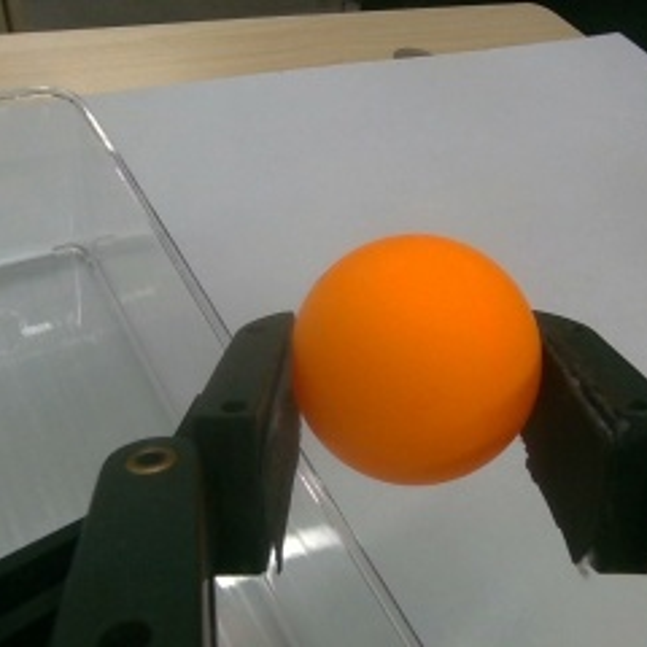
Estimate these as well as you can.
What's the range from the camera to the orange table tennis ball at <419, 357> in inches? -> 3 inches
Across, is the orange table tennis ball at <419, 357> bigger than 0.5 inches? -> Yes
